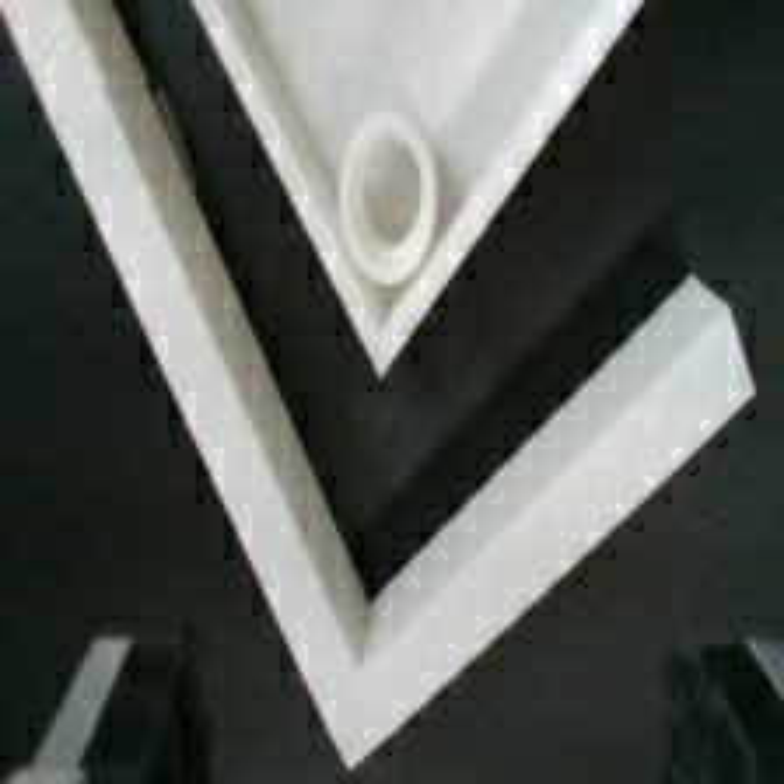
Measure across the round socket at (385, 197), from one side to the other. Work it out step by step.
True span: about 3.2 cm
Edge pixels: (341, 197), (435, 197)
Span in pixels = 435 - 341 = 94 px
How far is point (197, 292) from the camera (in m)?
0.198
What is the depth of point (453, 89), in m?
0.203
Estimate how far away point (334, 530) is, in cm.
23.2
